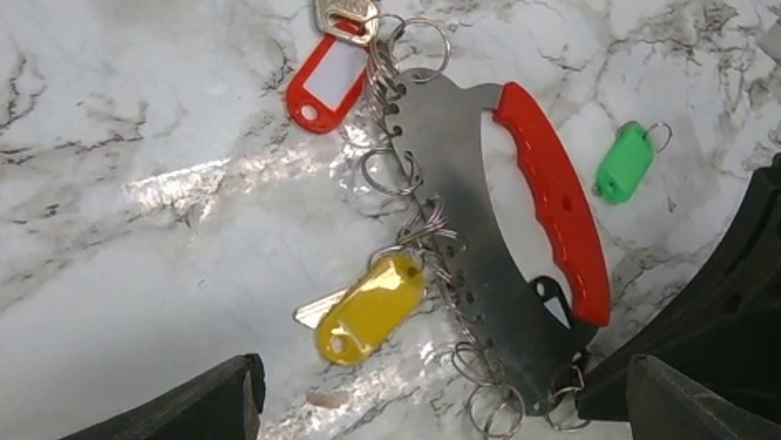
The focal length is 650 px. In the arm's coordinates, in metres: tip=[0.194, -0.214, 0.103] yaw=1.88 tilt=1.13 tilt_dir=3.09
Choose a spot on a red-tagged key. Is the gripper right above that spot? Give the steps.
Red-tagged key: pixel (324, 90)
Spot straight below the gripper: (294, 375)
Gap right in the image ≈ 0.006 m
Gap up in the image ≈ 0.103 m
Image right, in the arm's axes = (cos(yaw), sin(yaw)) = (cos(1.88), sin(1.88)) = (-0.304, 0.953)
Image up, in the arm's axes = (-sin(yaw), cos(yaw)) = (-0.953, -0.304)
Move = gap right * image right + gap up * image up = 0.006 * (-0.304, 0.953) + 0.103 * (-0.953, -0.304) = (-0.100, -0.026) m
Target = tip + move = (0.194, -0.214) + (-0.100, -0.026) = (0.094, -0.240) m
Length of the move = sqrt((-0.100)^2 + (-0.026)^2) = 0.103 m
Lined up (within 0.02 m)? 0.103 >= 0.02, so no
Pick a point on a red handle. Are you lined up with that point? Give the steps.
Red handle: pixel (562, 211)
Spot straight below the gripper: (294, 375)
Gap right in the image ≈ 0.120 m
Gap up in the image ≈ 0.074 m
Image right, in the arm's axes = (cos(yaw), sin(yaw)) = (cos(1.88), sin(1.88)) = (-0.304, 0.953)
Image up, in the arm's axes = (-sin(yaw), cos(yaw)) = (-0.953, -0.304)
Move = gap right * image right + gap up * image up = 0.120 * (-0.304, 0.953) + 0.074 * (-0.953, -0.304) = (-0.107, 0.092) m
Target = tip + move = (0.194, -0.214) + (-0.107, 0.092) = (0.087, -0.122) m
Length of the move = sqrt((-0.107)^2 + 0.092^2) = 0.141 m
Lined up (within 0.02 m)? 0.141 >= 0.02, so no
